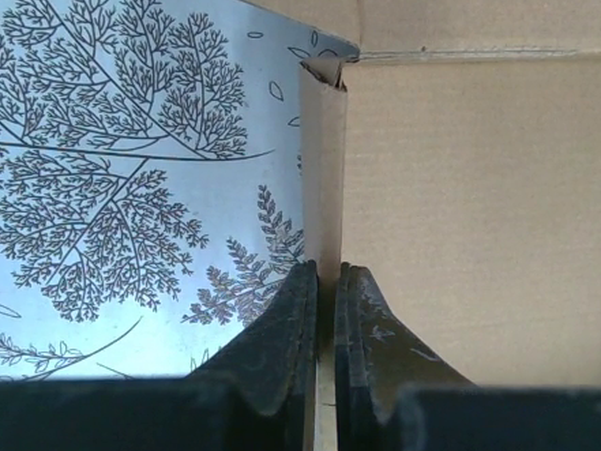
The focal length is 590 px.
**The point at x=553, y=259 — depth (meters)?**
0.210 m from the camera.

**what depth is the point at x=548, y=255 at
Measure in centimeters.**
Close to 20.9 cm.

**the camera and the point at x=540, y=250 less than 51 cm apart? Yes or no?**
yes

